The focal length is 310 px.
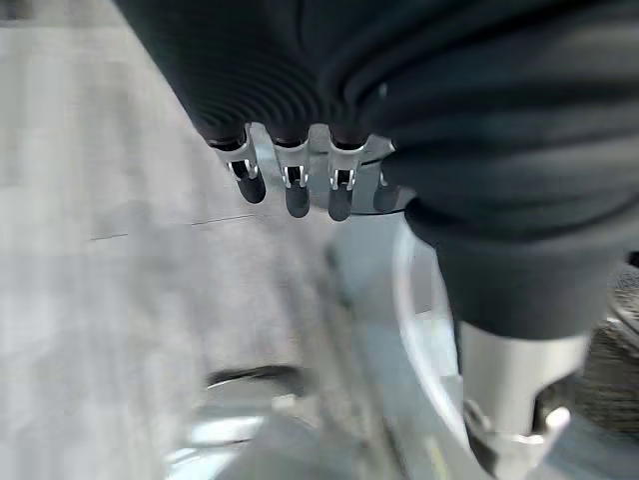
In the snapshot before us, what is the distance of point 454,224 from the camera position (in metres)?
0.075

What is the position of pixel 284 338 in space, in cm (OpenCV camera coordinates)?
(-8.0, 15.1, 58.5)

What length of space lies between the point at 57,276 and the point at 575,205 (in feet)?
2.189

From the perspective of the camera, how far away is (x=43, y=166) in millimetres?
553

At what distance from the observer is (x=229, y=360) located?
54.8 cm

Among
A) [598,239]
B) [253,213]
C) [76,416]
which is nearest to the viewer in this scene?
[598,239]

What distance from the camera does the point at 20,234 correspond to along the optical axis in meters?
0.513

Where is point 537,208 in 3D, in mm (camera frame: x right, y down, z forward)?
(42, -10, 62)

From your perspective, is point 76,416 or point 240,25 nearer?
point 240,25

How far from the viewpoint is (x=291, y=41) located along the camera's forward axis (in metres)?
0.064

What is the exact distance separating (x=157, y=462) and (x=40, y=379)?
0.216 m

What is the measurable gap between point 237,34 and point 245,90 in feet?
0.049

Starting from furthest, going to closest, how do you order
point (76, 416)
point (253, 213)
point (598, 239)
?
1. point (253, 213)
2. point (76, 416)
3. point (598, 239)

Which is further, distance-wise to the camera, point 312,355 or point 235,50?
point 312,355

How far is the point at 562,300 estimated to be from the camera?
70mm

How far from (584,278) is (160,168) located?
68.8cm

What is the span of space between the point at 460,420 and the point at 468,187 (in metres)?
0.486

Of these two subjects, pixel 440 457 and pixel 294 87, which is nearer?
pixel 294 87

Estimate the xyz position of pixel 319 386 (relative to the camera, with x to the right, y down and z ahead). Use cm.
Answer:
(-1.4, 23.8, 57.9)

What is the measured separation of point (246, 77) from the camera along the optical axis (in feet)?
0.245

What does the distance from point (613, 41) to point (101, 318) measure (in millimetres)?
637

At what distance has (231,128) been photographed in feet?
0.316

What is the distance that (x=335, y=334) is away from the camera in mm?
615
